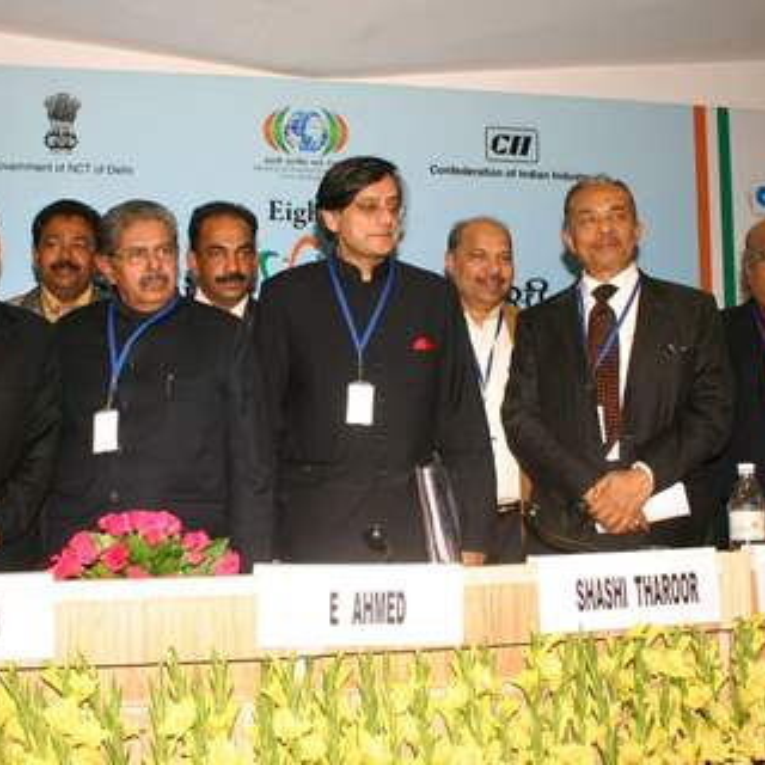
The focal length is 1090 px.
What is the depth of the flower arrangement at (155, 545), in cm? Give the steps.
Edge pixels: (49, 558), (238, 554)
True size ≈ 33.9 cm
Size in pixels = √((238 − 49)² + (558 − 554)²) = 189 px
Depth = focal length × true size / size in pixels = 1090 × 33.9 / 189 = 195.5 cm
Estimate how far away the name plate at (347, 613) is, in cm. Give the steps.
Edge pixels: (255, 609), (463, 606)
True size ≈ 31.4 cm
Size in pixels = √((463 − 255)² + (609 − 606)²) = 208 px
Depth = focal length × true size / size in pixels = 1090 × 31.4 / 208 = 164.5 cm
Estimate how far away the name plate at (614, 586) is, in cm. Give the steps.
Edge pixels: (537, 595), (720, 584)
True size ≈ 29.6 cm
Size in pixels = √((720 − 537)² + (595 − 584)²) = 183 px
Depth = focal length × true size / size in pixels = 1090 × 29.6 / 183 = 176.3 cm
